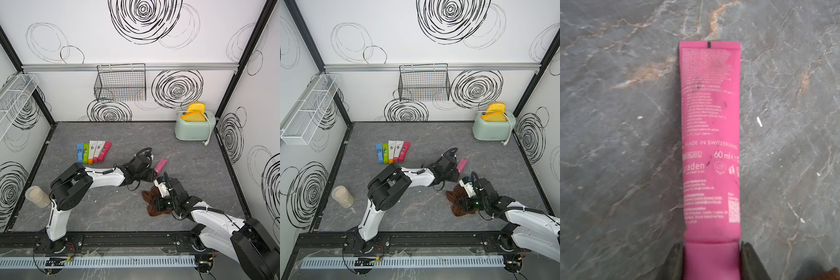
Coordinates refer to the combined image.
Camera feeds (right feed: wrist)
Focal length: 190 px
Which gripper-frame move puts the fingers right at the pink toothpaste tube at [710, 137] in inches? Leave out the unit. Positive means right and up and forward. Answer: 0.0, 1.7, 1.3
